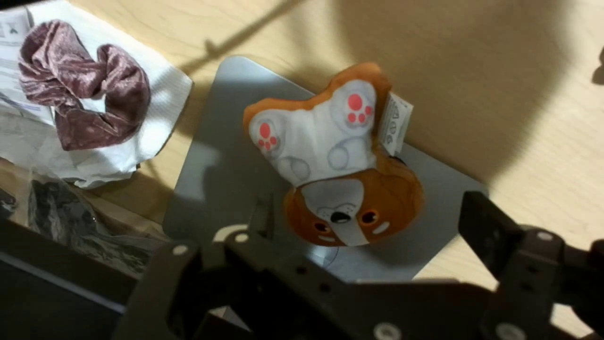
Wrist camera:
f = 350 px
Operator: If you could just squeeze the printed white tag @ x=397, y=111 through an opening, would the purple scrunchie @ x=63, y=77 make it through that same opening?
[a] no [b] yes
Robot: [a] no
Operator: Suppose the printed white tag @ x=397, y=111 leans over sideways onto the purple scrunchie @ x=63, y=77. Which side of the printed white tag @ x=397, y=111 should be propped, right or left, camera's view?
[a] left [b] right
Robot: [a] left
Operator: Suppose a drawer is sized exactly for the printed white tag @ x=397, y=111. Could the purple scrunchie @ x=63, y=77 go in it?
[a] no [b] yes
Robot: [a] no
